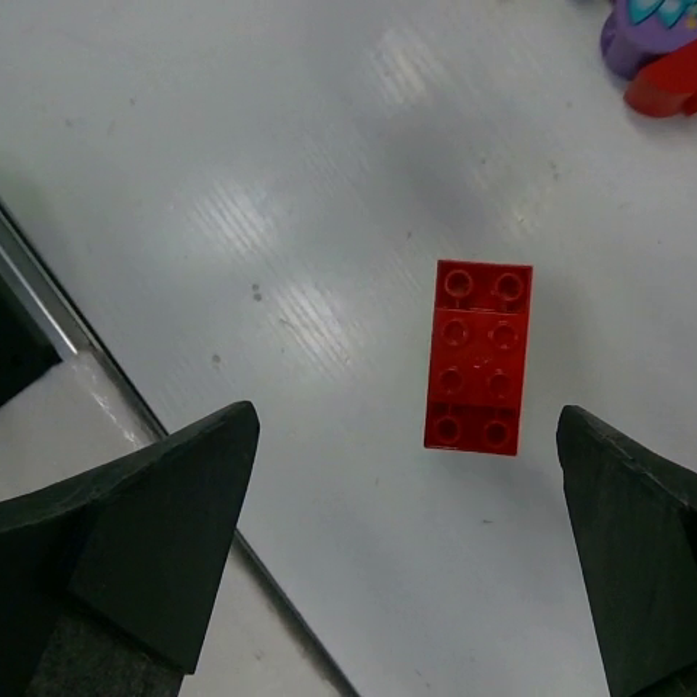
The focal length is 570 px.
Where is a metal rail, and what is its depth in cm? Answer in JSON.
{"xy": [18, 259], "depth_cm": 29.8}
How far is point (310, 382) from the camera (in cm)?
28.9
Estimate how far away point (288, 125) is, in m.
0.283
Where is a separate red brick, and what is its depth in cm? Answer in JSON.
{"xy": [479, 356], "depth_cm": 18.6}
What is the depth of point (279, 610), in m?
0.297
